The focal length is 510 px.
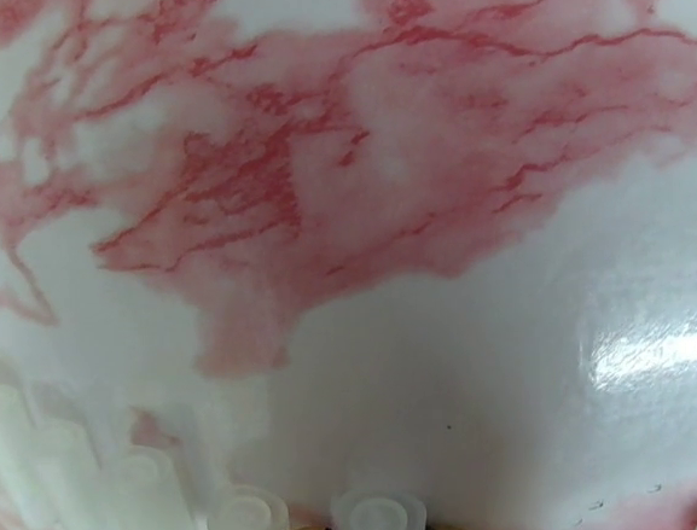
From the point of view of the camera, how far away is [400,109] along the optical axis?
0.061 meters

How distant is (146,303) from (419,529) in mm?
62

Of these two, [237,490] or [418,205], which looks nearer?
[418,205]

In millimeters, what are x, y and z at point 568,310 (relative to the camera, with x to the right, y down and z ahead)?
(30, 6, 66)

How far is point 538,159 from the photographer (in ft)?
0.196

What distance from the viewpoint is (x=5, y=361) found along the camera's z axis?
9.4 cm

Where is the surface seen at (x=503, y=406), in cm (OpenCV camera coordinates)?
(2.3, 2.1, 7.3)

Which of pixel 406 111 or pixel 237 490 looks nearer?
pixel 406 111

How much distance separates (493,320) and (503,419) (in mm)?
17

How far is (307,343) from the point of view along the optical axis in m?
0.075

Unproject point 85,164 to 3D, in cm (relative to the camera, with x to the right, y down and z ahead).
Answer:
(-4.2, -1.6, 7.2)

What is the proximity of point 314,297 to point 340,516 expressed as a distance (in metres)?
0.043

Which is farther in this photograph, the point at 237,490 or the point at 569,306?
the point at 237,490

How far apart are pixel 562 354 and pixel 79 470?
0.349ft

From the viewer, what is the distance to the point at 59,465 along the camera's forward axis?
102 millimetres

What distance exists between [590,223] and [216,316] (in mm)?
55

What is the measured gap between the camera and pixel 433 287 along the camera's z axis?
6.9cm

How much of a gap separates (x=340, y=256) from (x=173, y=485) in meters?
0.063

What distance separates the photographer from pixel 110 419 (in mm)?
91

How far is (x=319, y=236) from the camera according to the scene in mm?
69

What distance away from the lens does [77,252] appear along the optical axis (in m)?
0.078
